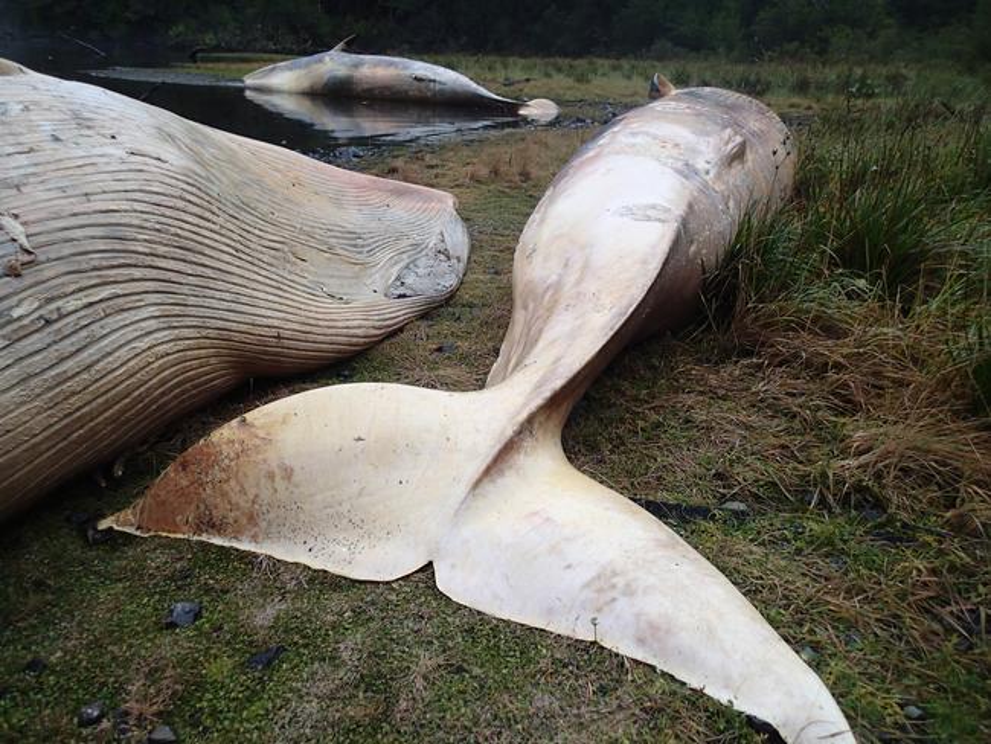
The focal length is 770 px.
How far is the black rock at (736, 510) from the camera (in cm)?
259.0
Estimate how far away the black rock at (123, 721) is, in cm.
181.9
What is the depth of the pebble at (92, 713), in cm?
183.1
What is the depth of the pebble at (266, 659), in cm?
199.9
